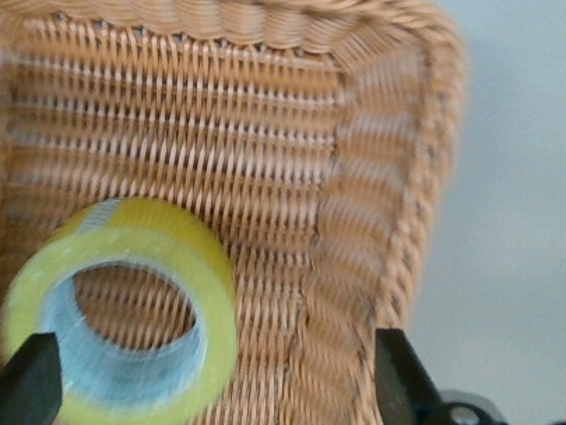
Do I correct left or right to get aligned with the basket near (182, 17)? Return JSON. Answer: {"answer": "left"}
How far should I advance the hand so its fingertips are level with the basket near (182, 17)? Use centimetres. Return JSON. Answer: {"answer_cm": 10.6}
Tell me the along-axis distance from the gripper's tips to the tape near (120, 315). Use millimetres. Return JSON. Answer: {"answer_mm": 135}
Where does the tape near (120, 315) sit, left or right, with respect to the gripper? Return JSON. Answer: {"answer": "left"}
